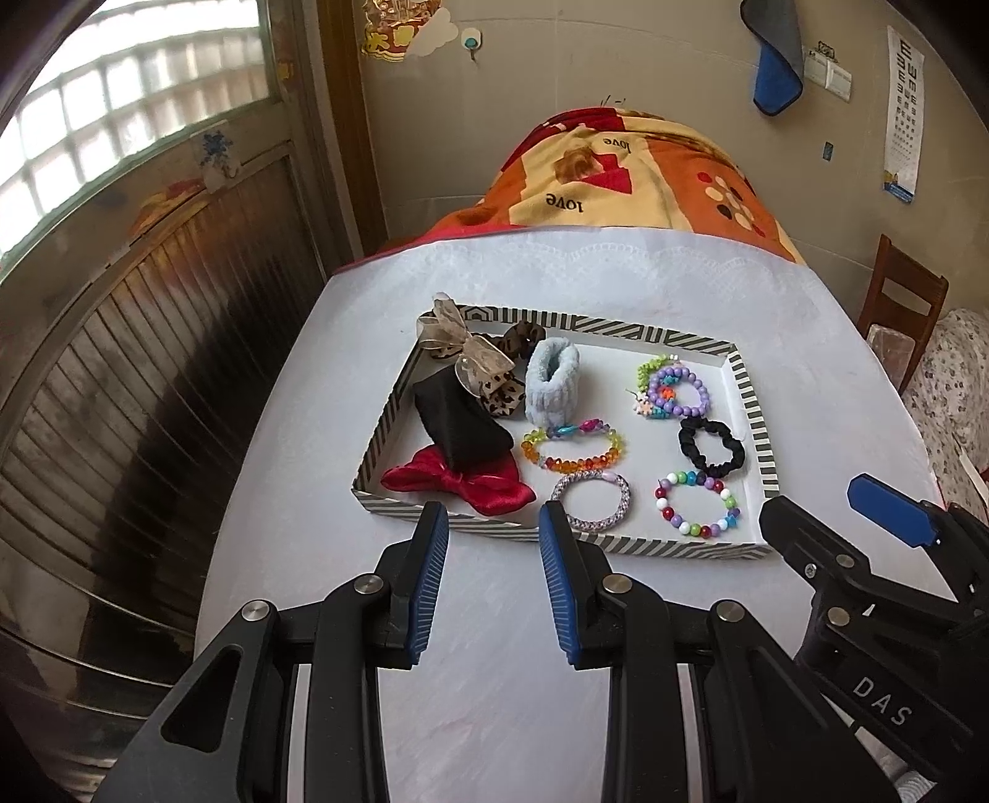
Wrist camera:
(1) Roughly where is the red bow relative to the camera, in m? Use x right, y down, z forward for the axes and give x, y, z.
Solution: (-0.001, 0.053, 0.266)
